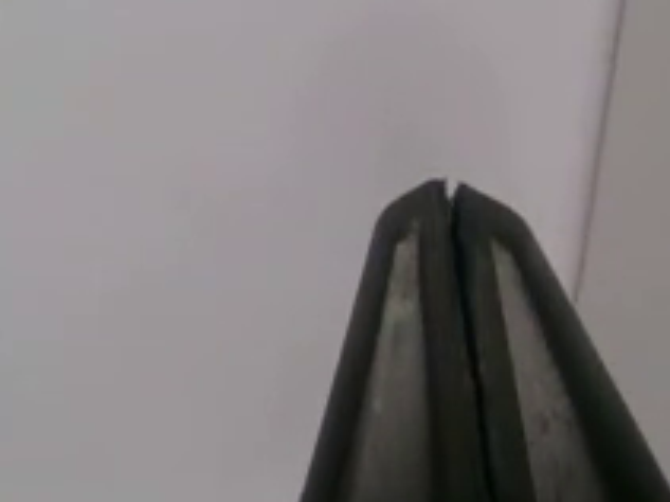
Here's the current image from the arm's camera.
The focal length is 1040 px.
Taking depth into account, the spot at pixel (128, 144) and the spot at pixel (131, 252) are 8.1 centimetres apart.
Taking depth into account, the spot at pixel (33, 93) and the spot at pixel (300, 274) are 20.4 centimetres apart.
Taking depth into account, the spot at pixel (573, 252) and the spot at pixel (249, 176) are 22.0 centimetres apart.
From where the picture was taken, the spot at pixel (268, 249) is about 67.6 centimetres away.
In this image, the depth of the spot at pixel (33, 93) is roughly 60.1 centimetres.
